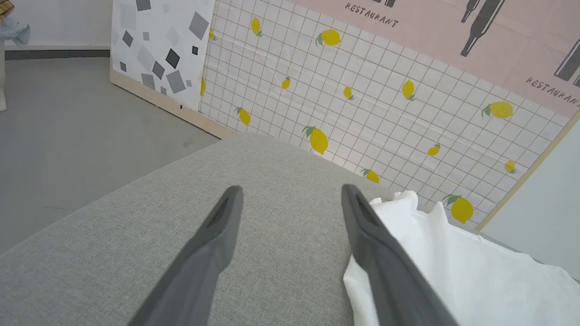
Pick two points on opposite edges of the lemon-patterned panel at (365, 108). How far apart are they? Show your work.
Actual size ≈ 126.7 cm
Opposite edges: (208, 42), (523, 174)
Apparent size = √((523 − 208)² + (174 − 42)²) = 342 px
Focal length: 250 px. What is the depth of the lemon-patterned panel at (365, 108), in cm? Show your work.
Depth = focal length × actual size / apparent size = 250 × 126.7 / 342 = 92.6 cm
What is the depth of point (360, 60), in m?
0.87
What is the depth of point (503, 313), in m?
0.28
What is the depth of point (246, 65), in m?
1.03
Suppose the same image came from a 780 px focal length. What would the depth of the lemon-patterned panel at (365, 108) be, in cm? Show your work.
Depth = focal length × actual size / apparent size = 780 × 126.7 / 342 = 289.0 cm
